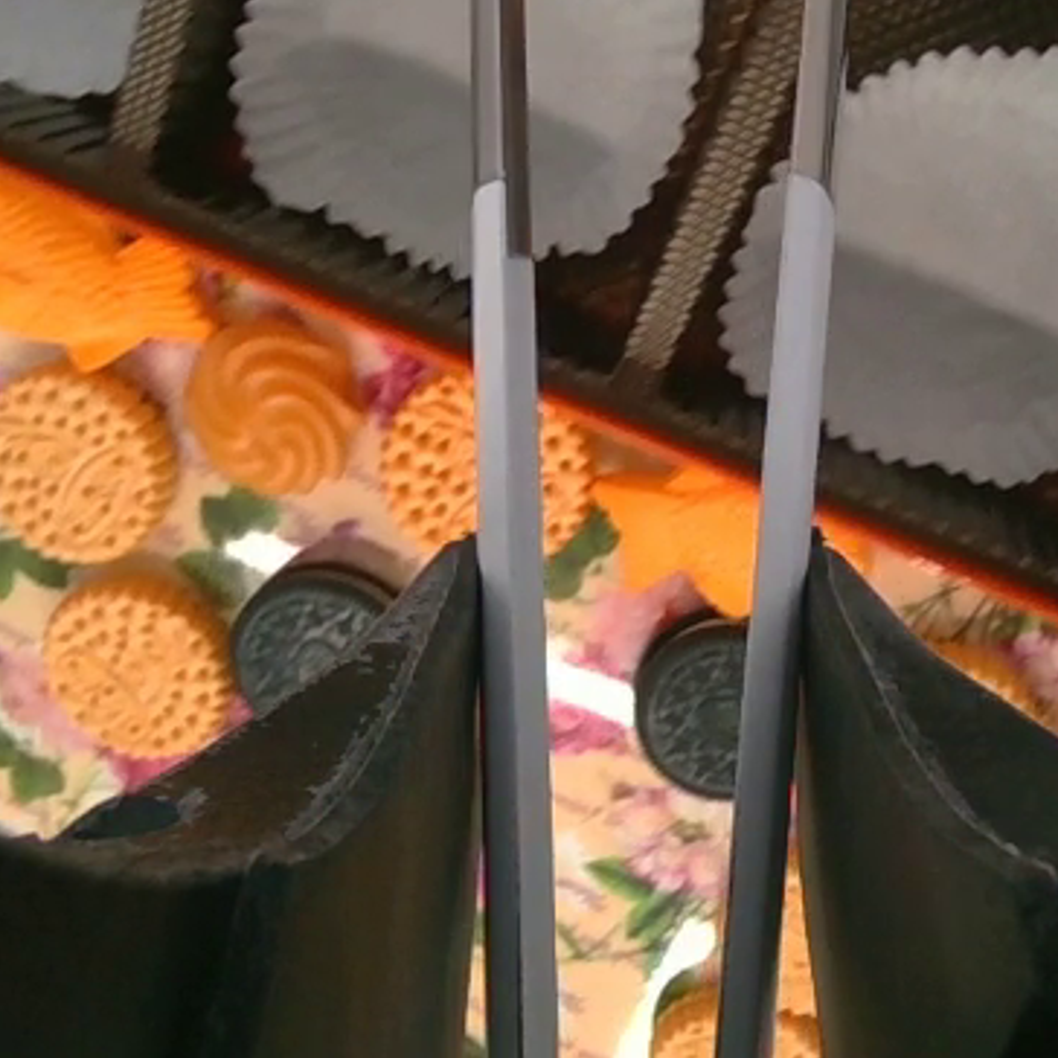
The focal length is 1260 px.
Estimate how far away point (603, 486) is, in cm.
27.9
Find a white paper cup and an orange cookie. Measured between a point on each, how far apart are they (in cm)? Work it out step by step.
White paper cup: at (1021, 204), depth: about 25.2 cm
Orange cookie: at (79, 446), depth: about 28.6 cm
Difference in the image plane: about 21.1 cm
Depth difference = 28.6 - 25.2 = 3.4 cm
Total distance = sqrt(difference in the image plane^2 + depth difference^2) = sqrt(21.1^2 + 3.4^2) = 21.4 cm
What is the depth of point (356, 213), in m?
0.25
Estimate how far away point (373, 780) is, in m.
0.08
